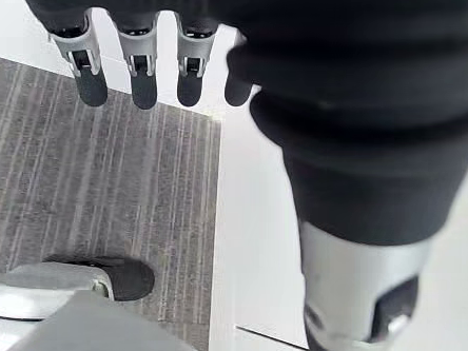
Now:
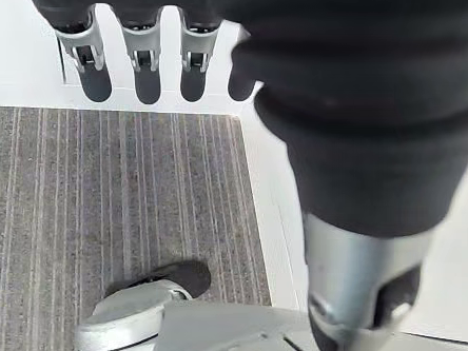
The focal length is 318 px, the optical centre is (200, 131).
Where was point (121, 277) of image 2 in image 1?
[62, 252]
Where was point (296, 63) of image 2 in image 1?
on the gripper
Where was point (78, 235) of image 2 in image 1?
[28, 199]
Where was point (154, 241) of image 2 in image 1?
[106, 223]
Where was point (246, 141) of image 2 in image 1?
[221, 146]
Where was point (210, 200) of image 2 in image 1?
[172, 195]
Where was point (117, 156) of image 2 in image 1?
[88, 130]
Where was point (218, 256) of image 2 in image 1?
[168, 252]
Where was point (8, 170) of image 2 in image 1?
out of view
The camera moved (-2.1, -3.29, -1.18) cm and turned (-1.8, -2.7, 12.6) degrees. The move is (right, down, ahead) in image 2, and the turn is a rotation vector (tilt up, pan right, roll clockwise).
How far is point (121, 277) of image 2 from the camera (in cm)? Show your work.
In image 1: (62, 252)
Lens distortion: small
Corrected for the turn = (62, 252) rotated by (1.8, 2.7, -12.6) degrees = (108, 263)
Shift in y = 263 - 277 = -14 px
Pixels from centre = 263 - 131 = 132 px
Depth = (focal length · move down - pixels from centre · move ahead) / shift = (318 · (-3.29) - 132 · (-1.18)) / (-14) = (-1046.22 - (-155.76)) / (-14) = -890.46 / (-14) = 63.6 cm
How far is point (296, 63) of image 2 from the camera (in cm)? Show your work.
In image 1: it moves with the camera, so can't triangulate
Depth by eye ≈ 6.2 cm
